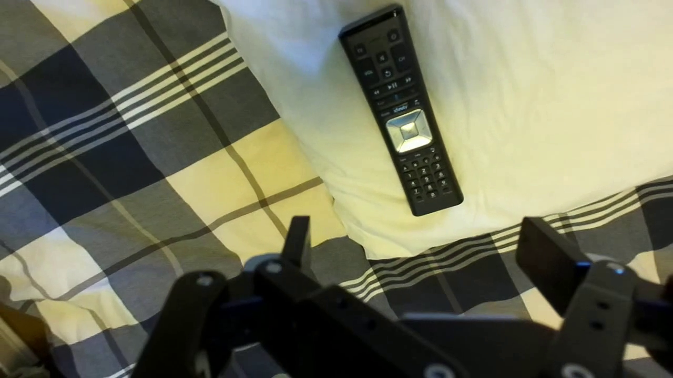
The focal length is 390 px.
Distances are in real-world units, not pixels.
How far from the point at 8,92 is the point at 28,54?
1.93 inches

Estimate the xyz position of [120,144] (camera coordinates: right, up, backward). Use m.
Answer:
(-0.236, 0.050, -0.416)

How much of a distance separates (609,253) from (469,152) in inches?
9.19

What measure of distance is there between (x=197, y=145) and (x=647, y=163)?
16.93 inches

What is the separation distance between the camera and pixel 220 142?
1.372 ft

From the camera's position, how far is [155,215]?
1.484ft

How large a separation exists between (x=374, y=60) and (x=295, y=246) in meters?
0.208

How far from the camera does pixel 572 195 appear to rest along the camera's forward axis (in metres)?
0.359

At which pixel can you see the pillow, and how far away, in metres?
[526, 105], 0.315 metres

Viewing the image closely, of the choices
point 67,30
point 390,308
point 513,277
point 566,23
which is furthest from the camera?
point 390,308

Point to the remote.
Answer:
(403, 111)

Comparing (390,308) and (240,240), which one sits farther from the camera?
(390,308)

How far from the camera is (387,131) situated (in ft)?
1.066

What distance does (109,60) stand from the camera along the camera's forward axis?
38.8cm

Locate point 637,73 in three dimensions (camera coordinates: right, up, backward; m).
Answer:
(0.229, 0.090, -0.297)

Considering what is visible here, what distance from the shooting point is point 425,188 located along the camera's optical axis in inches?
13.86

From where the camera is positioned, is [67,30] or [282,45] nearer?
[282,45]

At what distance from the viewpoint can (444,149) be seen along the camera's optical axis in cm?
33.4

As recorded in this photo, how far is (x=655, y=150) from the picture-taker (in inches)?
12.91
